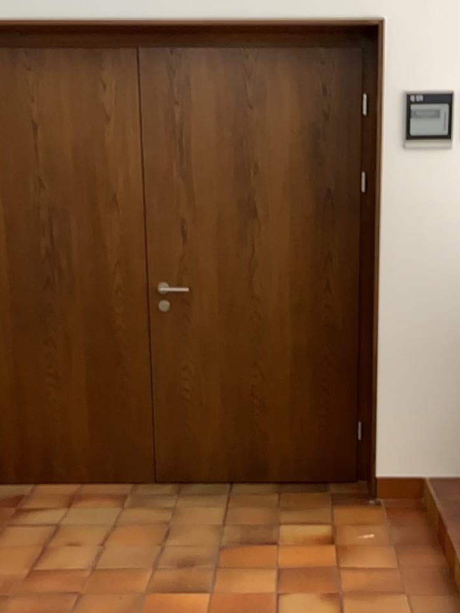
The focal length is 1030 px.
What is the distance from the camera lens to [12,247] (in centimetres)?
511

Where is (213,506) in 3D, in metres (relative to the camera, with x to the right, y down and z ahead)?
(-0.08, 0.95, 4.83)

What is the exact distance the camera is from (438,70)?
4.63 meters

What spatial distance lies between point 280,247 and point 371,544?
1530 mm

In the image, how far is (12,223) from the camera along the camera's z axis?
510cm

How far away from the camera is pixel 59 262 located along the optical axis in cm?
510

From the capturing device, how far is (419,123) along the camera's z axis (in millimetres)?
4658

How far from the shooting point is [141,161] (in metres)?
5.03

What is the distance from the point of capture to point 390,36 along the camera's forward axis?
462 centimetres

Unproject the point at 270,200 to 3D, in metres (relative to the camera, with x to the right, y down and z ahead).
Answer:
(0.20, -0.51, 5.01)

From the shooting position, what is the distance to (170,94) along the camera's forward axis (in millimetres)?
4968

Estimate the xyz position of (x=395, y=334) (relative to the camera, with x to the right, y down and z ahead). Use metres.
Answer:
(0.77, 0.13, 4.77)

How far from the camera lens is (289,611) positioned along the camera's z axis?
144 inches
